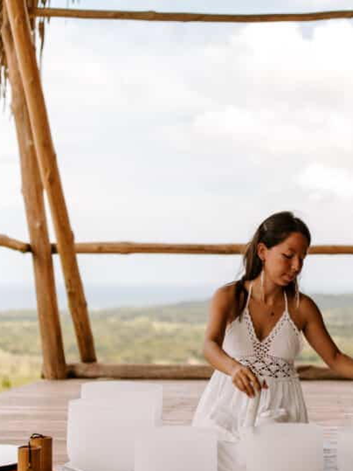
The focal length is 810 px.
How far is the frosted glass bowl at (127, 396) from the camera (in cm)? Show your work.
Opposite edges: (81, 384), (162, 411)
True span ≈ 23.4 cm
Span in the image = sqrt((162 - 81)^2 + (411 - 384)^2) = 85 px
Depth = focal length * true span / span in the image = 810 * 23.4 / 85 = 223.0 cm
